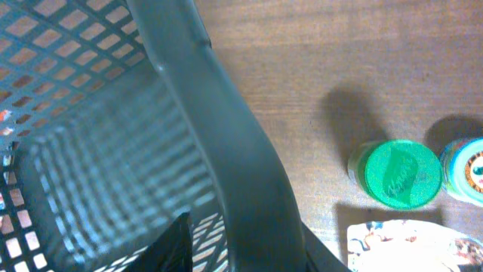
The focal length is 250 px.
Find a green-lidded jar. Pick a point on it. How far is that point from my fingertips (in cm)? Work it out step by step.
Where the fingertips would meet: pixel (238, 225), depth ≈ 9.5 cm
Green-lidded jar: pixel (395, 166), depth ≈ 22.9 cm
Forward = object depth - fingertip depth = 22.9 - 9.5 = 13.4 cm
Right of the fingertips ≈ 14.7 cm
Down from the fingertips ≈ -0.5 cm
Straight-line distance = √(forward² + right² + down²) = √(13.4² + 14.7² + (-0.5)²) = 19.9 cm
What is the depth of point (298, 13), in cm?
33.6
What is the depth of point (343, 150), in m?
0.32
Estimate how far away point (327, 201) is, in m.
0.32
